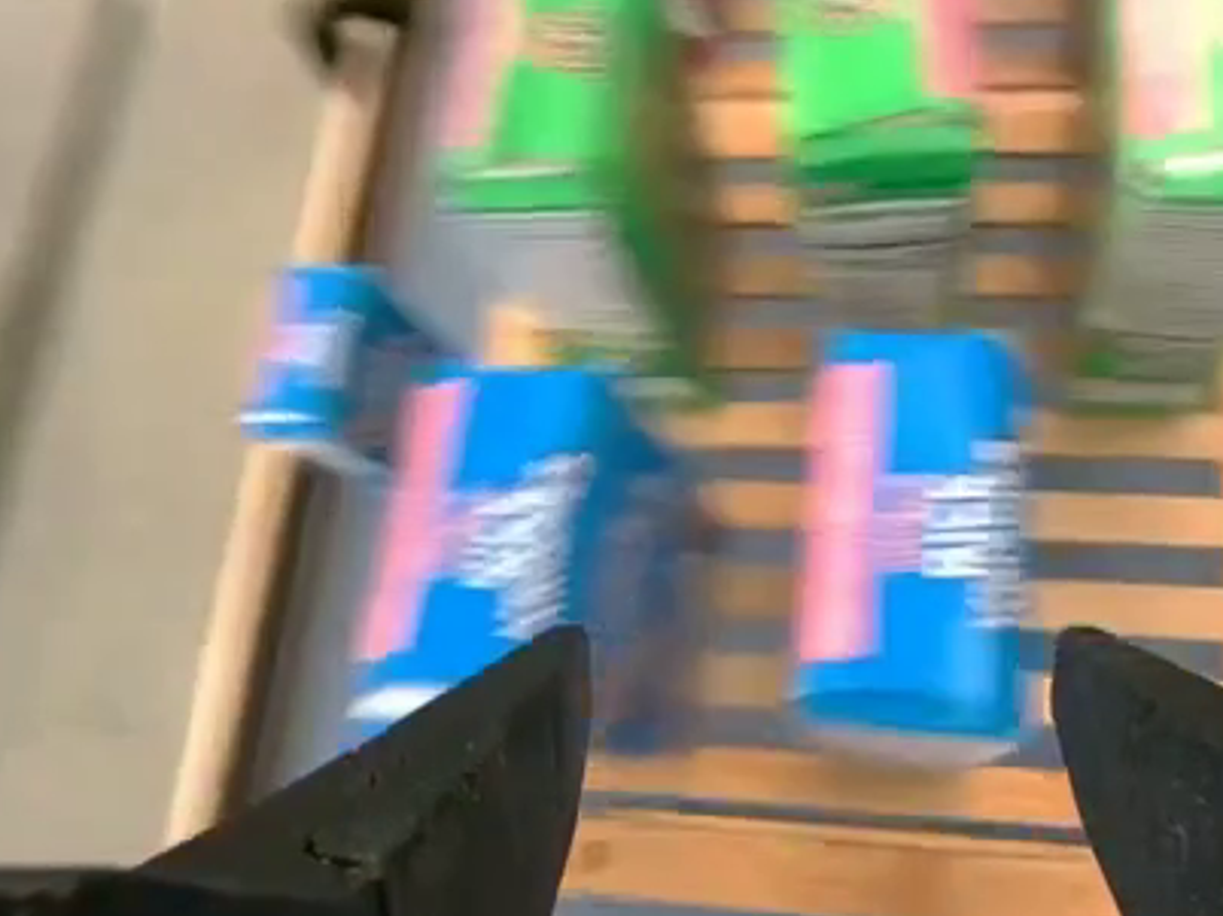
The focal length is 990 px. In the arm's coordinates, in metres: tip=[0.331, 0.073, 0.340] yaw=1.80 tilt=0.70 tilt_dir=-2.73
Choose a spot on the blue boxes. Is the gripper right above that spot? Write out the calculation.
Blue boxes: at (911, 552)
Spot straight below the gripper: (852, 725)
Error right in the picture ≈ 0.012 m
Error up in the picture ≈ 0.028 m
Picture right, in the arm's axes = (cos(yaw), sin(yaw)) = (cos(1.80), sin(1.80)) = (-0.227, 0.974)
Picture up, in the arm's axes = (-sin(yaw), cos(yaw)) = (-0.974, -0.227)
Move = error right × picture right + error up × picture up = 0.012 × (-0.227, 0.974) + 0.028 × (-0.974, -0.227) = (-0.030, 0.005) m
New position = tip + move = (0.331, 0.073) + (-0.030, 0.005) = (0.301, 0.078) m
Distance to move = √((-0.030)² + 0.005²) = 0.030 m
Lined up (within 0.02 m)? 0.030 ≥ 0.02, so no
